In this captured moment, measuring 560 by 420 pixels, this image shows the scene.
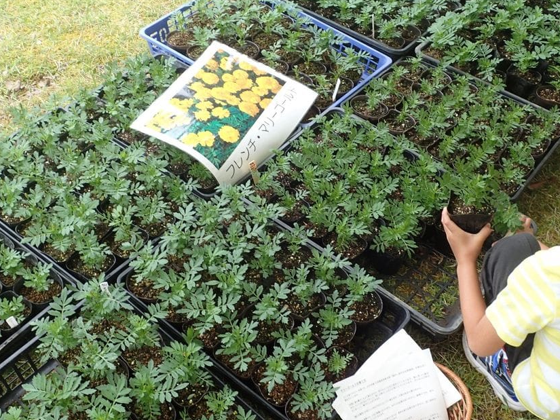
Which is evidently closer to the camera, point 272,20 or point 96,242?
point 96,242

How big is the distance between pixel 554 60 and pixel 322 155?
1.70 metres

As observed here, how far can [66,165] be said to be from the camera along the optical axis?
239 cm

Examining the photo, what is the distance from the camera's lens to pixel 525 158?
264 centimetres

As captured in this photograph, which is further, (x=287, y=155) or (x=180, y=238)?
(x=287, y=155)

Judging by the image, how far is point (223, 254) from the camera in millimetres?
2095

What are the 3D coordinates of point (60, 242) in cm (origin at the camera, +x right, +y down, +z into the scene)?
(-84, 13, 217)

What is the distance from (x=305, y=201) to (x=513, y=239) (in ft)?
2.89

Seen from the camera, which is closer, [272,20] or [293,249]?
[293,249]

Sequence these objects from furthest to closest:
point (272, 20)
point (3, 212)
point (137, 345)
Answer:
point (272, 20)
point (3, 212)
point (137, 345)

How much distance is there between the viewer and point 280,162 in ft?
8.03

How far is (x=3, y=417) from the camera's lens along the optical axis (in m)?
1.69

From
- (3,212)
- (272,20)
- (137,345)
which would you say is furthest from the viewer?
(272,20)

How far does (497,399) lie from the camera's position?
227 centimetres

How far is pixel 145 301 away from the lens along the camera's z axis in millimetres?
2175

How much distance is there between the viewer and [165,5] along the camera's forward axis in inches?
153

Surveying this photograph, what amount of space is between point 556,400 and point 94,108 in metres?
2.29

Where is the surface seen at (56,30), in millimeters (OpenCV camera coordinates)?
(-1403, -1128, 3648)

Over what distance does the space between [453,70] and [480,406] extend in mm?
1824

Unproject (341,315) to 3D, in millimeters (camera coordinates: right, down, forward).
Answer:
(229, 394, 2081)

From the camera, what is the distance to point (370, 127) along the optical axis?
2.63 metres

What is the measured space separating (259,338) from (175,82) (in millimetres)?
1289

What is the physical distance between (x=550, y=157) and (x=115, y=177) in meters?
2.23
